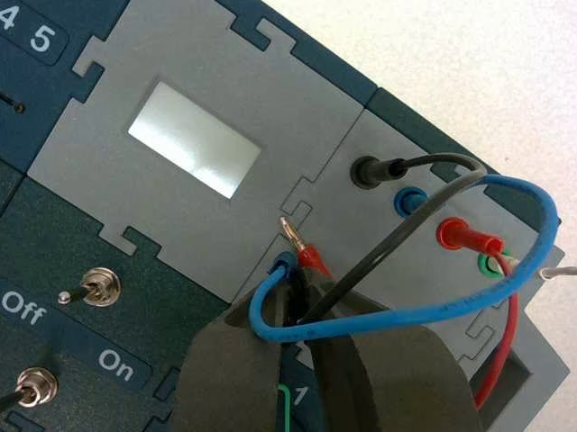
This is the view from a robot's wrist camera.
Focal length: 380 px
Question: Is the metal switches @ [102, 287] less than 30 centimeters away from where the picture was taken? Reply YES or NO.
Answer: YES

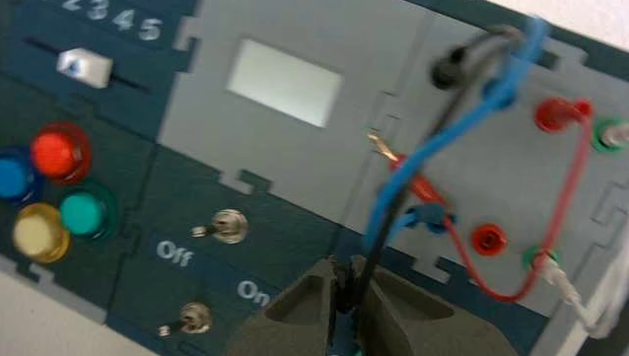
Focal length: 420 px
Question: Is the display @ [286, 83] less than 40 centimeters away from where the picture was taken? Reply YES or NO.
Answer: YES

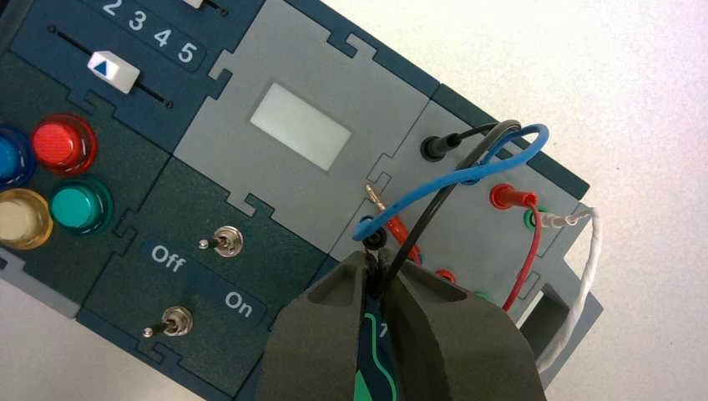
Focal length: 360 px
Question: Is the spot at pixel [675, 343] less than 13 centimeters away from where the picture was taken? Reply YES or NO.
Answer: NO

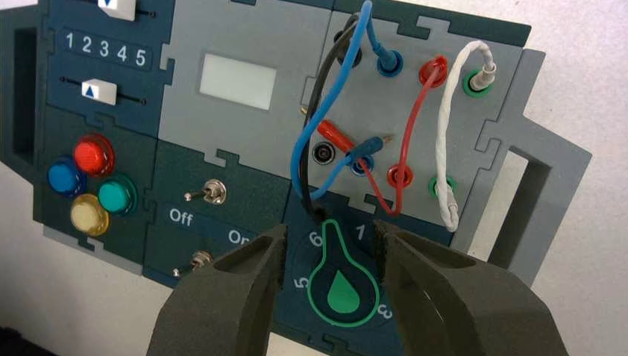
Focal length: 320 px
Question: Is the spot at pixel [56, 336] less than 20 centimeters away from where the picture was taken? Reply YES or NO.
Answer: NO

